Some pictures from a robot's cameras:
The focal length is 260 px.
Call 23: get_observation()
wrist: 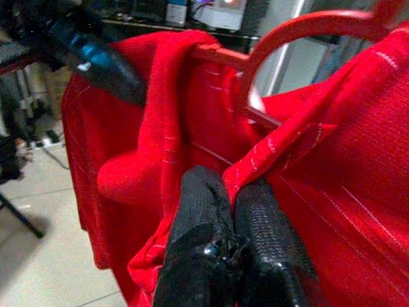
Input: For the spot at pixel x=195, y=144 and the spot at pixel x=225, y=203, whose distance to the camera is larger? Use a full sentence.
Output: Of the spot at pixel x=195, y=144 and the spot at pixel x=225, y=203, the more distant from the viewpoint is the spot at pixel x=195, y=144.
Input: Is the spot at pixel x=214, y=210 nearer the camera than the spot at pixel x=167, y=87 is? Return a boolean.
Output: True
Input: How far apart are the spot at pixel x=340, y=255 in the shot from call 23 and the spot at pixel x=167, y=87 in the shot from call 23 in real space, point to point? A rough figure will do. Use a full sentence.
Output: The 3D distance between the spot at pixel x=340, y=255 in the shot from call 23 and the spot at pixel x=167, y=87 in the shot from call 23 comes to 11 centimeters.
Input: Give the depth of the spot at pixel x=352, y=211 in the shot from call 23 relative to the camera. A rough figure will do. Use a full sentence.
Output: The distance from the camera to the spot at pixel x=352, y=211 in the shot from call 23 is 9 centimeters.
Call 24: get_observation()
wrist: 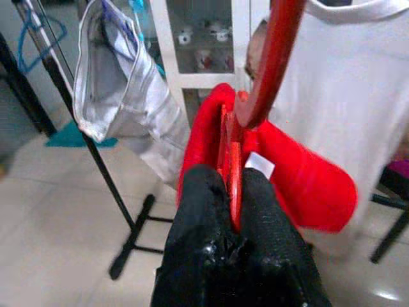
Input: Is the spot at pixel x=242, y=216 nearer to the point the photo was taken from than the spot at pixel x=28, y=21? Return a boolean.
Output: True
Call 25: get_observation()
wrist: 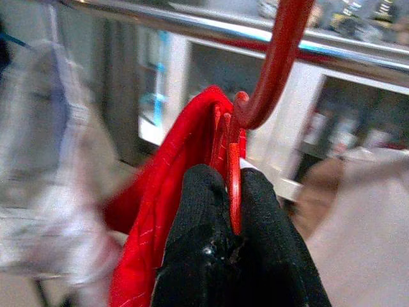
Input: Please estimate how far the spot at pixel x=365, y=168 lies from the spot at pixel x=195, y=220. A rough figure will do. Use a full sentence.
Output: distance from the spot at pixel x=365, y=168 to the spot at pixel x=195, y=220 is roughly 28 centimeters
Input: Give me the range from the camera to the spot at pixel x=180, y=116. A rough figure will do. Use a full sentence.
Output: The estimated depth of the spot at pixel x=180, y=116 from the camera is 16 centimeters.
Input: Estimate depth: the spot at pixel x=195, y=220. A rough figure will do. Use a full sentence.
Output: Looking through the camera, the spot at pixel x=195, y=220 is about 6 centimeters away.
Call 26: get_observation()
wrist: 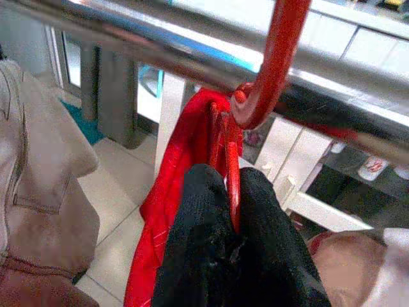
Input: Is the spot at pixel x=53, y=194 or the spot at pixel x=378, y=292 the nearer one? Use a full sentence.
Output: Of the spot at pixel x=53, y=194 and the spot at pixel x=378, y=292, the camera is closer to the spot at pixel x=378, y=292.
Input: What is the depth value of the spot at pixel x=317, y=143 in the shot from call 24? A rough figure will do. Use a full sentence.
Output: The distance from the camera to the spot at pixel x=317, y=143 in the shot from call 24 is 54 centimeters.
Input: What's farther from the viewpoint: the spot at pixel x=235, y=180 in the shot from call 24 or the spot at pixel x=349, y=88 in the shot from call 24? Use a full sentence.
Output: From the camera's viewpoint, the farther of the spot at pixel x=235, y=180 in the shot from call 24 and the spot at pixel x=349, y=88 in the shot from call 24 is the spot at pixel x=349, y=88 in the shot from call 24.
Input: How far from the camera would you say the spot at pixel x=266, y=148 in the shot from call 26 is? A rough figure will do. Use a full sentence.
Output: The depth at the spot at pixel x=266, y=148 in the shot from call 26 is 61 centimeters.
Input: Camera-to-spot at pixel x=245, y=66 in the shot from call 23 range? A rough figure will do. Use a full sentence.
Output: Relative to the camera, the spot at pixel x=245, y=66 in the shot from call 23 sits at a depth of 11 centimeters.
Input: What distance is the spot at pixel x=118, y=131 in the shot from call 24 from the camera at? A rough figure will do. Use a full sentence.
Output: In camera coordinates, the spot at pixel x=118, y=131 in the shot from call 24 has a depth of 52 centimeters.
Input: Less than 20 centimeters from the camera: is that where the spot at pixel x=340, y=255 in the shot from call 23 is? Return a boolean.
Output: True
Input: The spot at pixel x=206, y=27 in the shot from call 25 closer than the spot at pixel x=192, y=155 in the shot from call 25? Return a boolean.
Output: False
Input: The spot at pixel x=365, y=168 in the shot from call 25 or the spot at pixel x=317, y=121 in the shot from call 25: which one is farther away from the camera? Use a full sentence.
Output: Checking the spot at pixel x=365, y=168 in the shot from call 25 against the spot at pixel x=317, y=121 in the shot from call 25, the farther from the camera turns out to be the spot at pixel x=317, y=121 in the shot from call 25.
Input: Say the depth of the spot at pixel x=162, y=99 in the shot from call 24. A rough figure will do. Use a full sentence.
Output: The camera is separated from the spot at pixel x=162, y=99 in the shot from call 24 by 46 centimeters.
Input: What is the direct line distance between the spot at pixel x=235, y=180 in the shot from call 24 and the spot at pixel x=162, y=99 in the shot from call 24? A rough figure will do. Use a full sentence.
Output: Going straight from the spot at pixel x=235, y=180 in the shot from call 24 to the spot at pixel x=162, y=99 in the shot from call 24 covers 41 centimeters.
